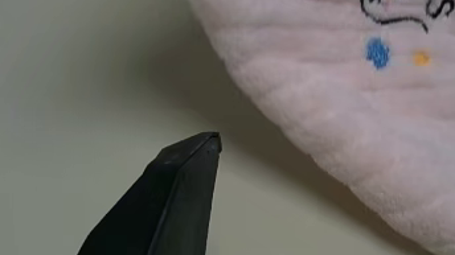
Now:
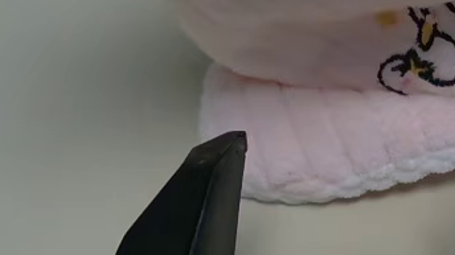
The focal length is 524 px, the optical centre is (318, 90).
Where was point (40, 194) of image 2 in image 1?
[35, 94]
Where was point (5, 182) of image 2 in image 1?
out of view
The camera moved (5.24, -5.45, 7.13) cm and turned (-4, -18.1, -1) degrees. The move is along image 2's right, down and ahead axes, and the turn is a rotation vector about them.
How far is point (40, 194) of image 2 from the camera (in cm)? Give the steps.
In image 1: (35, 94)
Lens distortion: small
Without the rotation = (35, 94) rotated by (4, 18.1, 1) degrees = (223, 56)
Parallax in x = 223 − 40 = 183 px
Pixels from centre = 223 − 318 = -95 px
Depth = (focal length × move right − pixels from centre × move ahead) / parallax = (524 × 5.24 − (-95) × 7.13) / 183 = (2745.76 − (-677.35)) / 183 = 3423.11 / 183 = 18.7 cm
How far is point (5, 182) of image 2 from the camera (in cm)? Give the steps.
In image 1: out of view, so can't triangulate
Depth ≈ 19.4 cm
